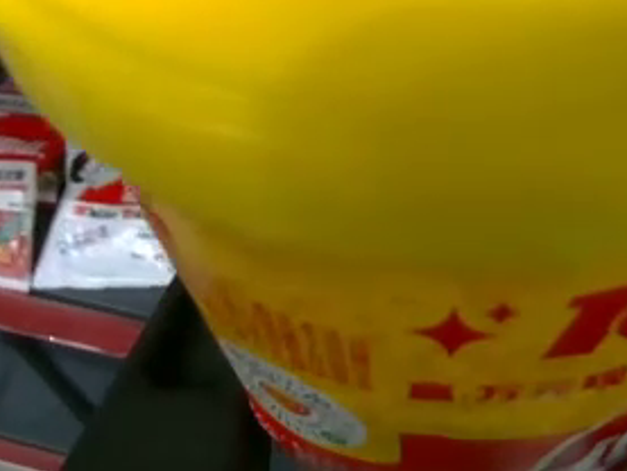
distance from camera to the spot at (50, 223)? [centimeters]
Depth: 71.5 centimeters.
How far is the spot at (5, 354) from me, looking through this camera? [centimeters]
Somewhere near 108.7 centimeters.
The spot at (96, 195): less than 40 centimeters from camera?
No.
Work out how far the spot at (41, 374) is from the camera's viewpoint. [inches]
I'd say 42.2 inches.
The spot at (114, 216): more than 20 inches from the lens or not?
Yes.
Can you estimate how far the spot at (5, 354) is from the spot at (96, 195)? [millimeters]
approx 489 millimeters
